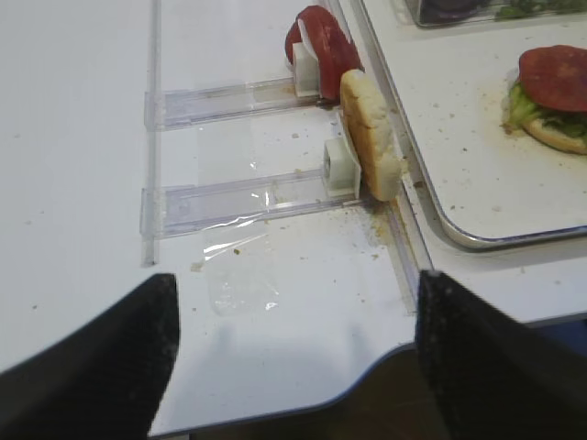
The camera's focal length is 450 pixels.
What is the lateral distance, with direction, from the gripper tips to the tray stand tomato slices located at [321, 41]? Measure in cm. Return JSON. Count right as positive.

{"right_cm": 2.1}

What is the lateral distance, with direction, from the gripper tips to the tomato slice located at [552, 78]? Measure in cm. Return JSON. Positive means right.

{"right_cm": 19.1}

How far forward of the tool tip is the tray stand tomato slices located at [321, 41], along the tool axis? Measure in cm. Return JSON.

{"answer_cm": 25.1}

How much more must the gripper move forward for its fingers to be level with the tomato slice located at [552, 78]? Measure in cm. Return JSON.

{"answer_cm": 23.7}

